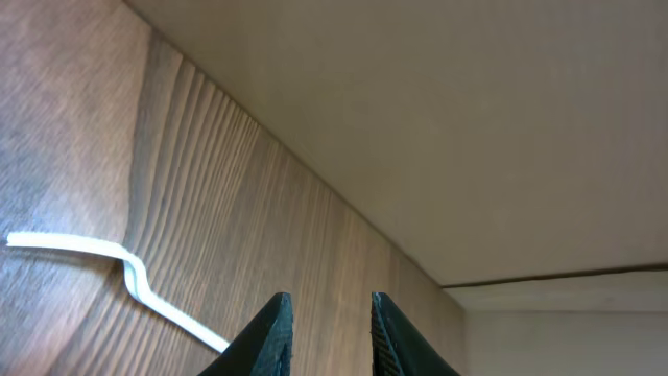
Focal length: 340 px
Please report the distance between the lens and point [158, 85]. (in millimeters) ~211 mm
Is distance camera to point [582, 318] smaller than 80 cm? yep
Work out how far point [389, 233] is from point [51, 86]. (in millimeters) ~326 mm
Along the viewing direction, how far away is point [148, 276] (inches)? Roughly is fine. ~7 in
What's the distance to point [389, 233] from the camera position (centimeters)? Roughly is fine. ~40 cm
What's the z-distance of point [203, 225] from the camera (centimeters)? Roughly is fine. ~21 cm
